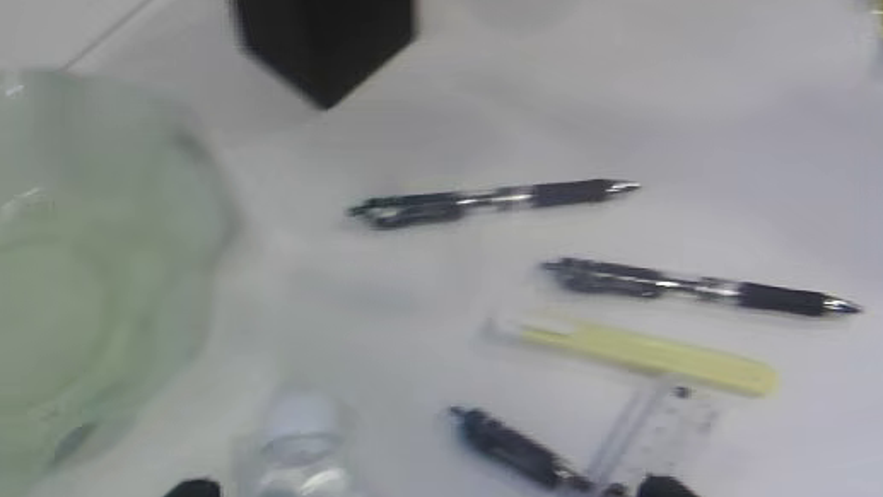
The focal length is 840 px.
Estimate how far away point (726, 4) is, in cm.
48.1
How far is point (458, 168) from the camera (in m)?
0.44
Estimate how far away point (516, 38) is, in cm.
48.0
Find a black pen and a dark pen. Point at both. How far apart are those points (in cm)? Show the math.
Black pen: pixel (415, 209), depth: about 42.3 cm
Dark pen: pixel (578, 275), depth: about 40.1 cm
Gap across the image: about 8.5 cm
Depth gap = 42.3 - 40.1 = 2.2 cm
Straight-line distance = sqrt(gap across the image^2 + depth gap^2) = sqrt(8.5^2 + 2.2^2) = 8.8 cm
